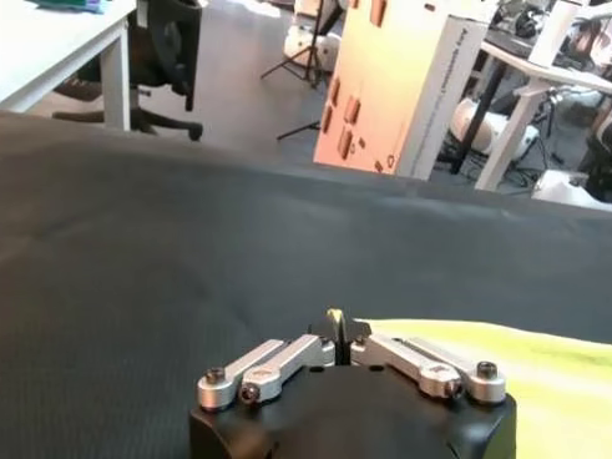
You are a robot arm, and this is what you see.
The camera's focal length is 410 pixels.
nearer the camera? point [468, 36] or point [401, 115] point [468, 36]
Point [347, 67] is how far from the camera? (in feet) 4.7 ft
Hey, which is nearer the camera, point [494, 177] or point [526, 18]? point [494, 177]
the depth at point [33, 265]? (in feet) 0.7 ft
